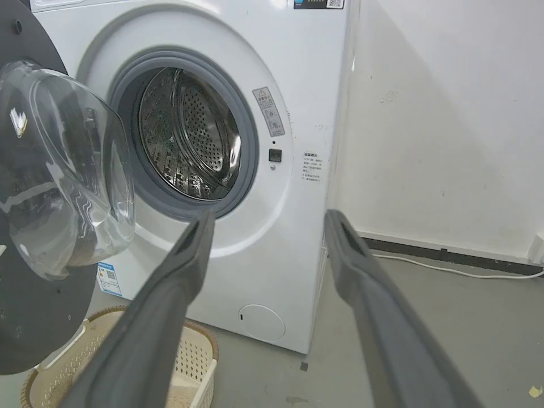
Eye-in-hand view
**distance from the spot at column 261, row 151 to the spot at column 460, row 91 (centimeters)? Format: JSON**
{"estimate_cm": 67.5}

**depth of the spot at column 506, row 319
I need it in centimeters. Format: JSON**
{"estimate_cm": 77.2}

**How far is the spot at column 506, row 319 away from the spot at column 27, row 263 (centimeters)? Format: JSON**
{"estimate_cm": 106.8}

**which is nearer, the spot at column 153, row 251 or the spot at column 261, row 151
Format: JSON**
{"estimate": "spot at column 261, row 151"}

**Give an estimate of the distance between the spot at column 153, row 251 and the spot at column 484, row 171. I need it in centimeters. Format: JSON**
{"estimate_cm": 98.3}

